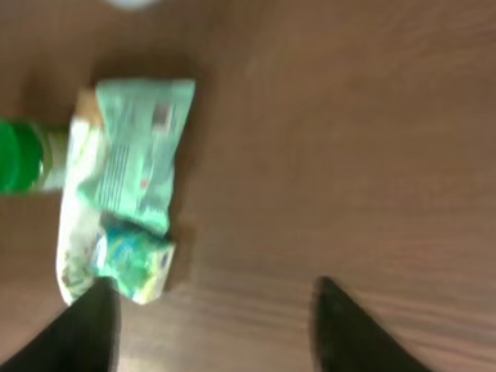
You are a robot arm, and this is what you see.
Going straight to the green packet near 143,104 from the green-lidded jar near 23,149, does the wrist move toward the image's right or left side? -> right
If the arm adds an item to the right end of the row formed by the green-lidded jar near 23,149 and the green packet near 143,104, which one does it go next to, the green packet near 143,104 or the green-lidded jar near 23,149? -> the green packet
